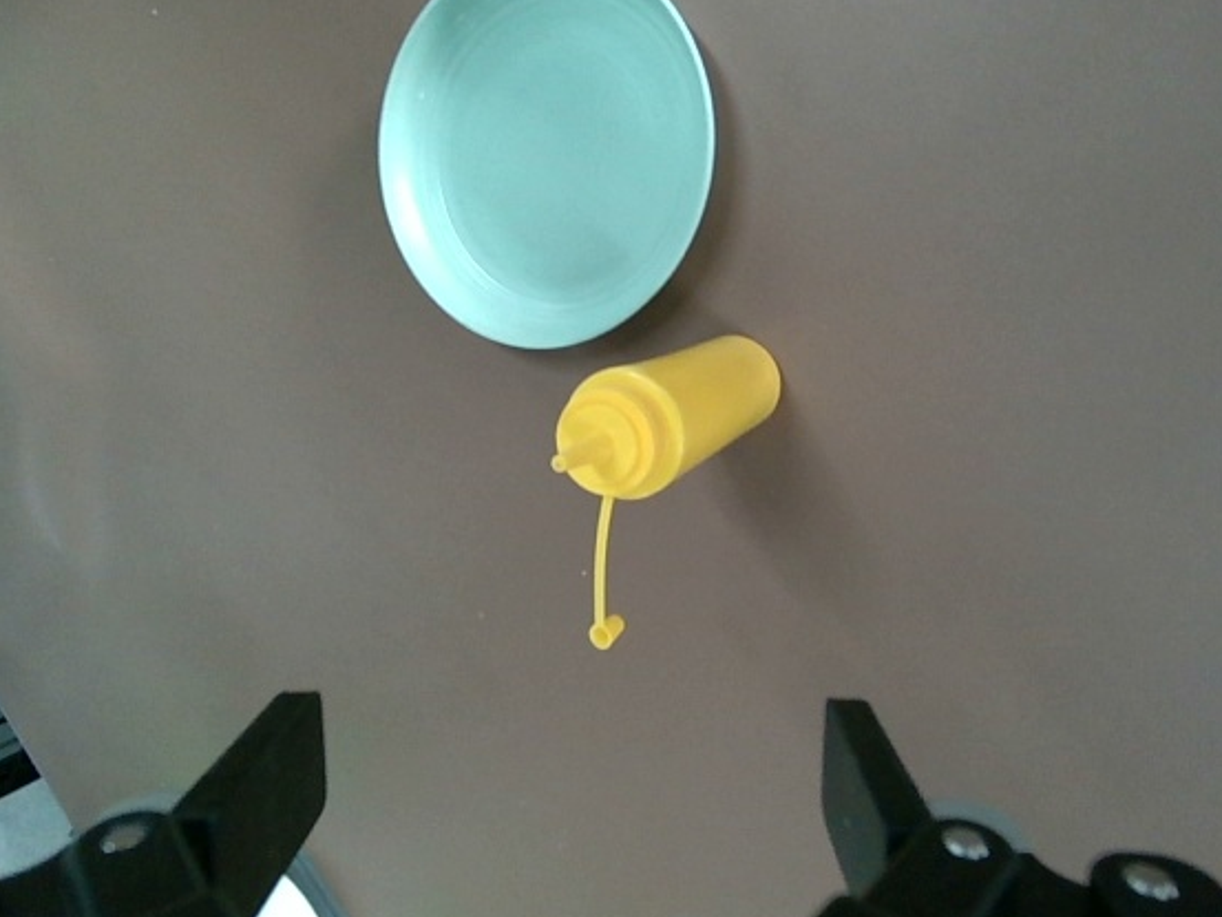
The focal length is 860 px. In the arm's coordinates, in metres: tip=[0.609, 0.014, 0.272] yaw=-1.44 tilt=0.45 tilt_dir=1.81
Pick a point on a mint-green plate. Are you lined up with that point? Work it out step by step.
Mint-green plate: pixel (546, 142)
Spot straight below the gripper: (858, 444)
Offset right in the picture ≈ -0.166 m
Offset up in the picture ≈ 0.150 m
Picture right, in the arm's axes = (cos(yaw), sin(yaw)) = (cos(-1.44), sin(-1.44)) = (0.130, -0.991)
Picture up, in the arm's axes = (-sin(yaw), cos(yaw)) = (0.991, 0.130)
Move = offset right * picture right + offset up * picture up = -0.166 * (0.130, -0.991) + 0.150 * (0.991, 0.130) = (0.127, 0.184) m
Target = tip + move = (0.609, 0.014) + (0.127, 0.184) = (0.736, 0.198) m
Distance to move = sqrt(0.127^2 + 0.184^2) = 0.224 m
Lined up (within 0.02 m)? 0.224 >= 0.02, so no
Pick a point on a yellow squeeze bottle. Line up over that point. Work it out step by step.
Yellow squeeze bottle: pixel (644, 423)
Spot straight below the gripper: (858, 444)
Offset right in the picture ≈ -0.044 m
Offset up in the picture ≈ 0.033 m
Picture right, in the arm's axes = (cos(yaw), sin(yaw)) = (cos(-1.44), sin(-1.44)) = (0.130, -0.991)
Picture up, in the arm's axes = (-sin(yaw), cos(yaw)) = (0.991, 0.130)
Move = offset right * picture right + offset up * picture up = -0.044 * (0.130, -0.991) + 0.033 * (0.991, 0.130) = (0.027, 0.048) m
Target = tip + move = (0.609, 0.014) + (0.027, 0.048) = (0.636, 0.062) m
Distance to move = sqrt(0.027^2 + 0.048^2) = 0.055 m
Already lined up (within 0.02 m)? 0.055 >= 0.02, so no
